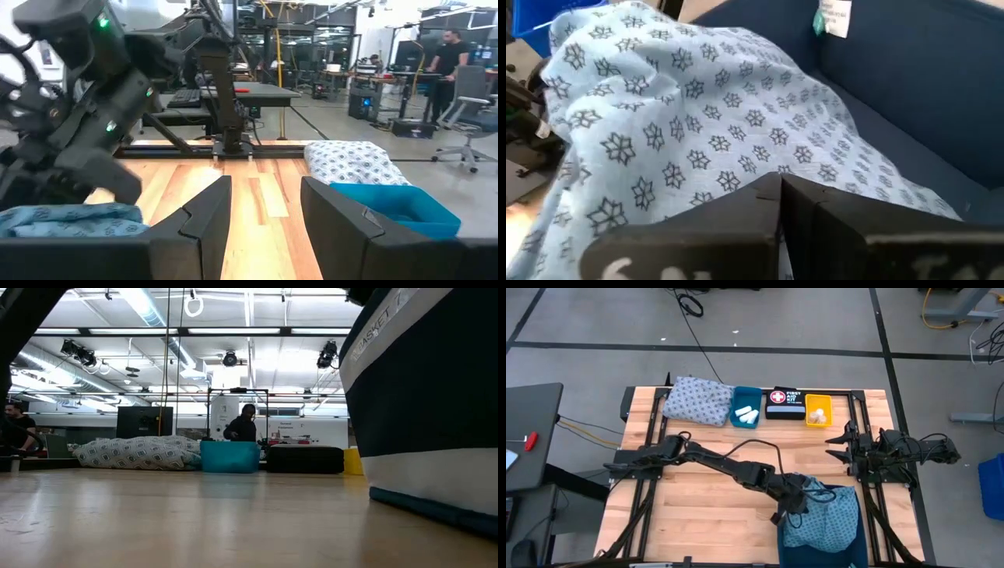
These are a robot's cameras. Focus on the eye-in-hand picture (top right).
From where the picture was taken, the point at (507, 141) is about 28.5 cm away.
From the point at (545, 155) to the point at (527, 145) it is 2.1 cm.
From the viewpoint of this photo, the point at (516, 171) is 31.4 cm away.
